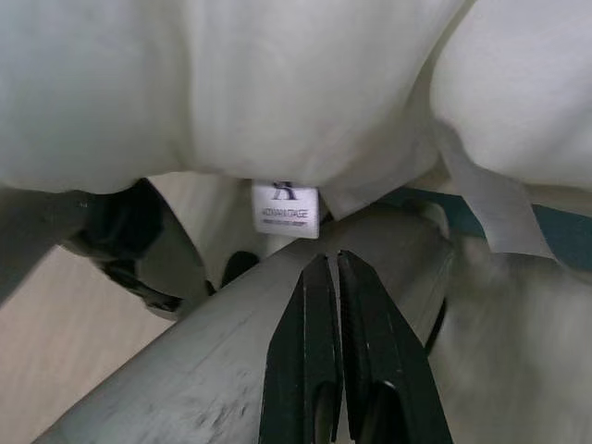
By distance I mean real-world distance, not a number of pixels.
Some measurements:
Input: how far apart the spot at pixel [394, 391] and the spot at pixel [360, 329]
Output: approx. 1.3 centimeters
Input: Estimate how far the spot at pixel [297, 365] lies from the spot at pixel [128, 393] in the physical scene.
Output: approx. 6.0 centimeters
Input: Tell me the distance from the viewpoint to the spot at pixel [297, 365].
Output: approx. 7.1 centimeters
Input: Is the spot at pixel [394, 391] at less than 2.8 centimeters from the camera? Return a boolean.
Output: false
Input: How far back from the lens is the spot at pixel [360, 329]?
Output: approx. 7.5 centimeters
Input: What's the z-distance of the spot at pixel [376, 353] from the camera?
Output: approx. 7.0 centimeters
